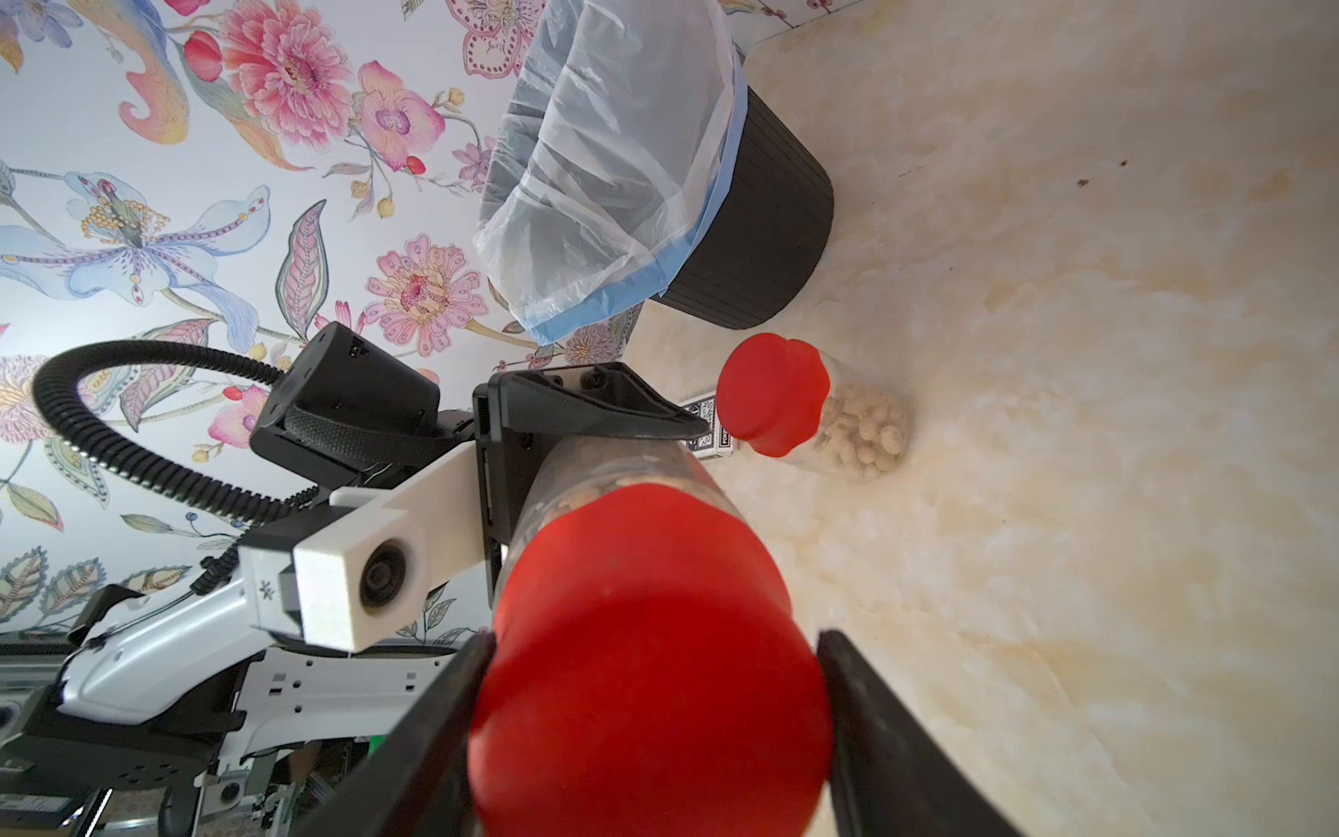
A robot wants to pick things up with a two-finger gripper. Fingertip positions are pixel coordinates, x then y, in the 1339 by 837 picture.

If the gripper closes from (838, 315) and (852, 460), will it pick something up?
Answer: No

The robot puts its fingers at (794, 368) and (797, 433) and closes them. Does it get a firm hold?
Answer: No

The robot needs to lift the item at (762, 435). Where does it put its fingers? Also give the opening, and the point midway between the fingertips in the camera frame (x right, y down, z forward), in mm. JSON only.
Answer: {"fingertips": [[760, 469], [817, 332]], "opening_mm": 90, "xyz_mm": [87, 0, 304]}

